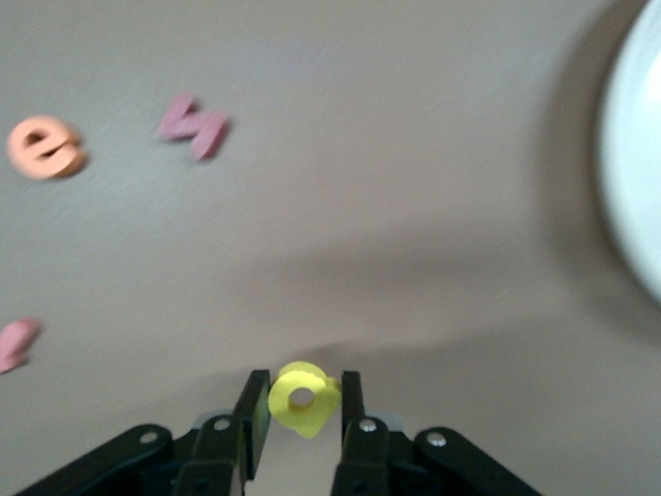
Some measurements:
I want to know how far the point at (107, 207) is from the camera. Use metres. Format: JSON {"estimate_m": 0.187}
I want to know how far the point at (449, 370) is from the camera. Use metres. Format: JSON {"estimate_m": 0.205}
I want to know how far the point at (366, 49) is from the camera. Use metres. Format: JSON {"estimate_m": 0.187}
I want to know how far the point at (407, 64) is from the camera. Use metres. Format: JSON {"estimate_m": 0.189}
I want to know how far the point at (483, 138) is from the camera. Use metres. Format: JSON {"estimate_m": 0.194}
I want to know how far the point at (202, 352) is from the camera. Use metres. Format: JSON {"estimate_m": 0.196}
